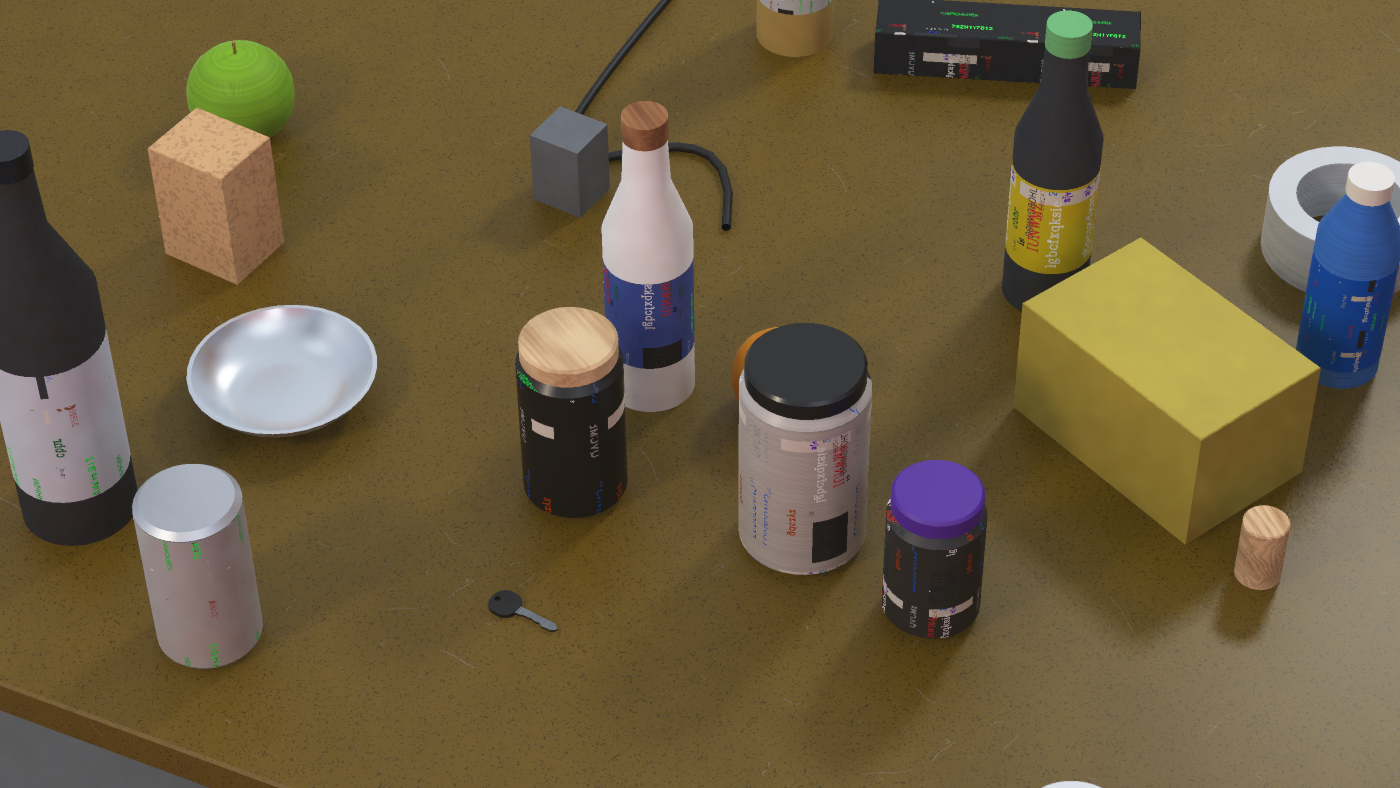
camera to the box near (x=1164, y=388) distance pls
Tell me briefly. About 189 centimetres from the camera.
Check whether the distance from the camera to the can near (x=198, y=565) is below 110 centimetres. no
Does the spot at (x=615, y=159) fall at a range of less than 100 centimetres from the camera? no
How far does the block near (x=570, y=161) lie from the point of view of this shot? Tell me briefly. 213 centimetres.
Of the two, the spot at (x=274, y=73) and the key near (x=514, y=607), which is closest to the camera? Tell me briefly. Should be the key near (x=514, y=607).
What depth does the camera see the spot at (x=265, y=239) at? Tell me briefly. About 212 centimetres.
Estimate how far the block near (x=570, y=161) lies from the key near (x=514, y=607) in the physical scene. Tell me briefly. I'd say 39 centimetres.
